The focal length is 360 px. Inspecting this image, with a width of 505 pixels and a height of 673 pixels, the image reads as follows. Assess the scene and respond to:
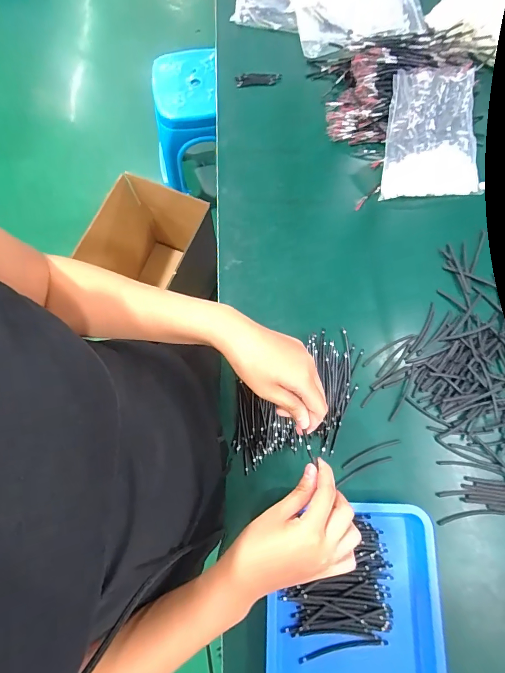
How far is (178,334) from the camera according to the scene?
14.43 inches

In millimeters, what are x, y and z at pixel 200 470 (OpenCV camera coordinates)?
(-56, 145, 388)

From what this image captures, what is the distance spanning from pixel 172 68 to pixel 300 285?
0.997 meters

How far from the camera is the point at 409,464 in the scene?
634 mm

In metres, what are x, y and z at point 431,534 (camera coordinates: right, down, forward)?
(0.290, 0.321, 0.581)

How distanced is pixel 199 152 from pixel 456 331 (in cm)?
143.0

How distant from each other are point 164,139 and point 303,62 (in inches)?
22.50

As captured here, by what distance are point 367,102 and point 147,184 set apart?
721 mm

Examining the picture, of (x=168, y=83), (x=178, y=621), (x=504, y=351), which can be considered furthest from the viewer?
(x=168, y=83)

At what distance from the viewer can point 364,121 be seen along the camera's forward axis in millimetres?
780

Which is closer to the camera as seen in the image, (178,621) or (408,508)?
(178,621)

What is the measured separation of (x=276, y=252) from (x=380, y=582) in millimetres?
606

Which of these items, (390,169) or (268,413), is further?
(390,169)

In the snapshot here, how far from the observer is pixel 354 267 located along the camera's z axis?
72.5 cm

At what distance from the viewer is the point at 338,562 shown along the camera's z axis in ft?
1.160

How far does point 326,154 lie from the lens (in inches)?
32.13

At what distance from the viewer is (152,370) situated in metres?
0.415

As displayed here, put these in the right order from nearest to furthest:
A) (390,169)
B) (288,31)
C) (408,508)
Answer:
(408,508), (390,169), (288,31)

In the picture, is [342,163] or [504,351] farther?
[342,163]

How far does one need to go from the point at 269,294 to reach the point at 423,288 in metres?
0.307

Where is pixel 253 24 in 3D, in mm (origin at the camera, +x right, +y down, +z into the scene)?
(3, -779, 895)

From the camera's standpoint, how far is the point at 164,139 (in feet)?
4.060

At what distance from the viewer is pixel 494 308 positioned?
701mm
